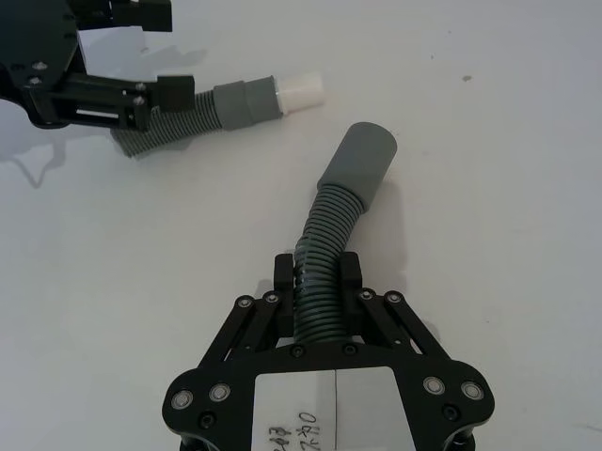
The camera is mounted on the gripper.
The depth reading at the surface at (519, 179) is 17.0 cm.
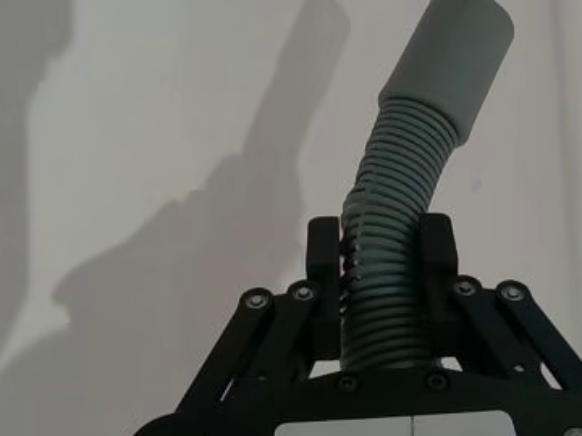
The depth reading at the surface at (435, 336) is 14.8 cm.
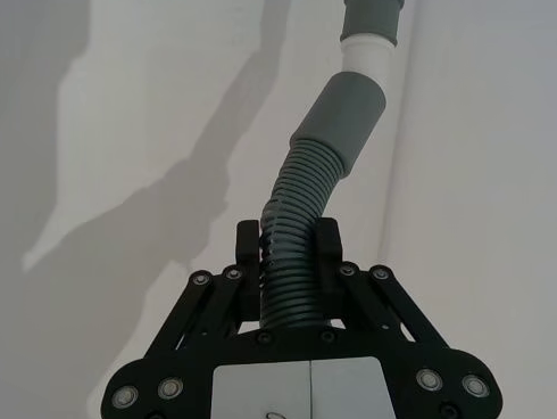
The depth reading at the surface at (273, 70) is 23.0 cm.
